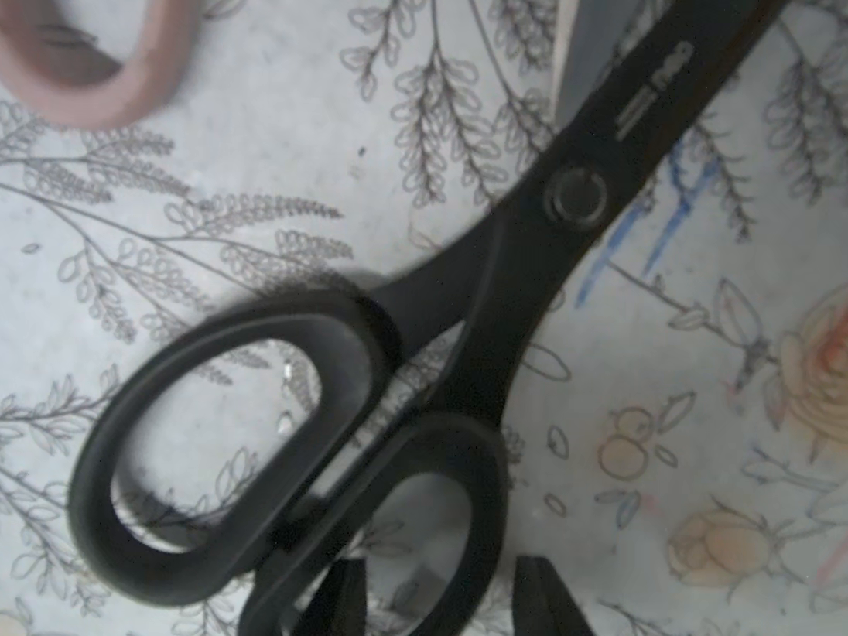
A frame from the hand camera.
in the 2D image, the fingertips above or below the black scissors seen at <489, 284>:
below
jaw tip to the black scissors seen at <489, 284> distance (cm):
5
